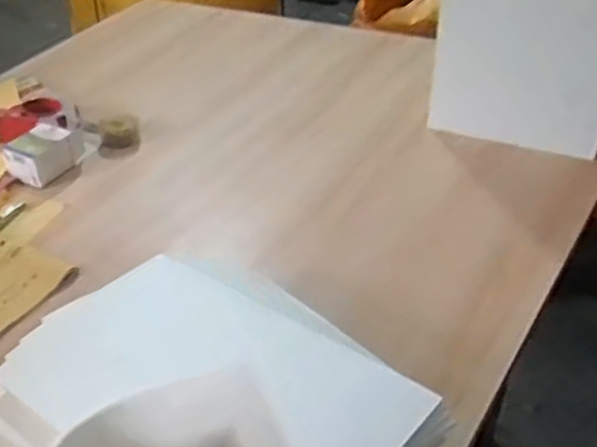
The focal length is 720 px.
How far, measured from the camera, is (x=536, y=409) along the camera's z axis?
189.8 centimetres

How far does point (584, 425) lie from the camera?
1.942m

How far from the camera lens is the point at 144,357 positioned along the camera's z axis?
2.346ft

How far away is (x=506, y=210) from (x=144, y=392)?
678 mm

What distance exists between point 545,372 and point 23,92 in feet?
4.765

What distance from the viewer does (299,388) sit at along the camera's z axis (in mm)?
711

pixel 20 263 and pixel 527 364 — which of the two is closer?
pixel 20 263

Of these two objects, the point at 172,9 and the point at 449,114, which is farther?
the point at 172,9

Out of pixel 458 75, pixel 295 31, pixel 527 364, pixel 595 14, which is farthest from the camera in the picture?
pixel 527 364

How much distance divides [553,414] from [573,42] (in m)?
1.063

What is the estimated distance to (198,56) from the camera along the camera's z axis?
68.30 inches

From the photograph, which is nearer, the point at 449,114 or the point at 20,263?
the point at 20,263

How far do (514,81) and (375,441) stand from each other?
2.451ft

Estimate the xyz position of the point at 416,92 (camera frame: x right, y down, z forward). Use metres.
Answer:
(0.203, -0.236, 1.403)

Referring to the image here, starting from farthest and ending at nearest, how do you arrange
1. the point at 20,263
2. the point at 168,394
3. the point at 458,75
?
the point at 458,75 → the point at 20,263 → the point at 168,394

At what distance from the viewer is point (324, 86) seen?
1.565m

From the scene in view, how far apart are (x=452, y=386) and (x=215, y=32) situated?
113.5 cm

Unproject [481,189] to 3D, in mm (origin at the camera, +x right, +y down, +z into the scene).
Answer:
(272, -50, 1204)

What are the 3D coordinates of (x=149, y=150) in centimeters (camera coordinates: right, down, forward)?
(-27.6, -13.6, 132.6)

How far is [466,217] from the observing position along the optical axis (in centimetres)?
120.7

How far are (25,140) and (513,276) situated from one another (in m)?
0.769

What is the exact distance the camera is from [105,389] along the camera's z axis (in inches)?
26.88

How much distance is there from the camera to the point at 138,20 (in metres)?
1.800
